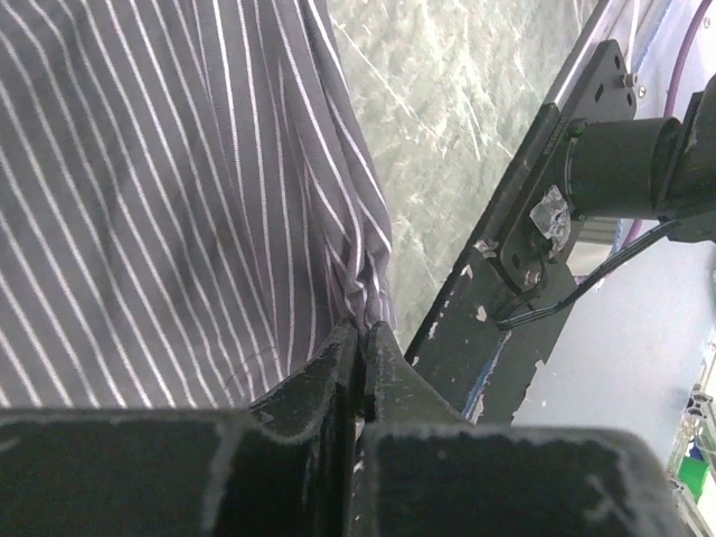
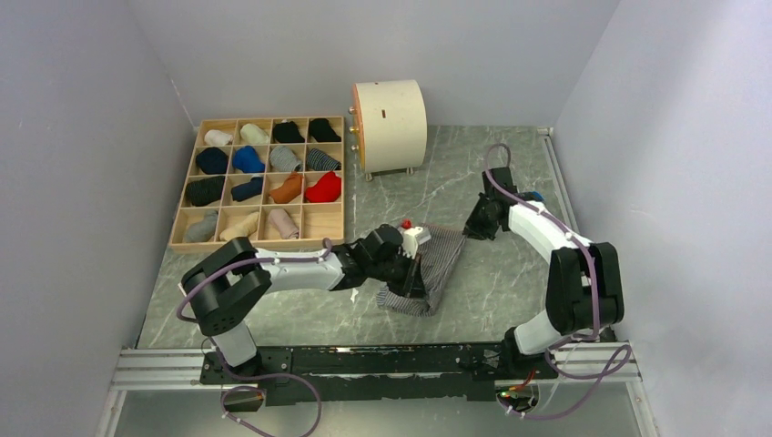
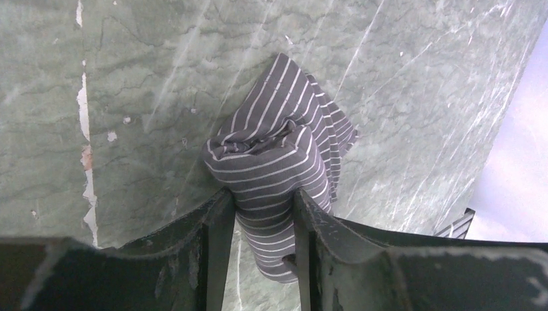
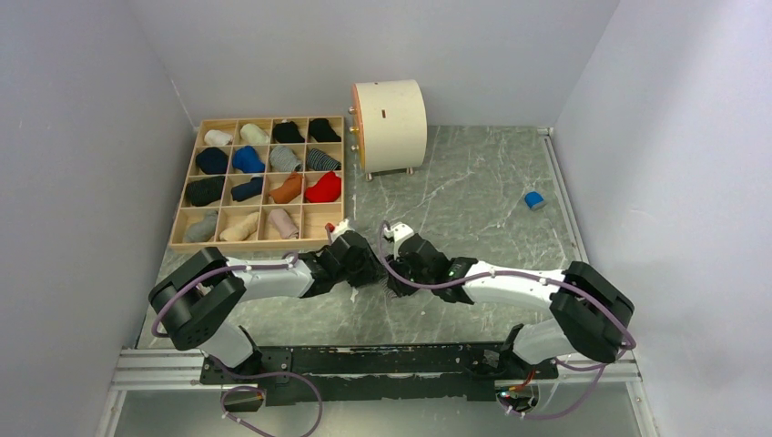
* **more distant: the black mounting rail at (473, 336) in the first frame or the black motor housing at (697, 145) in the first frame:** black mounting rail
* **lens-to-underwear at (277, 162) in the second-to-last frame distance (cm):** 14
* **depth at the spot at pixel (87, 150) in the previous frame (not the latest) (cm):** 11
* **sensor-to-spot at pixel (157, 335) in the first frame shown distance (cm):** 17
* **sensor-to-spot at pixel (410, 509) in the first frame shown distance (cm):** 3
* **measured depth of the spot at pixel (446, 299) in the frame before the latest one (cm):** 3
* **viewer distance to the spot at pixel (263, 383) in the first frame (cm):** 19
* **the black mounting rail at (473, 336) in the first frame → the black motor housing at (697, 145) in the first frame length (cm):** 16
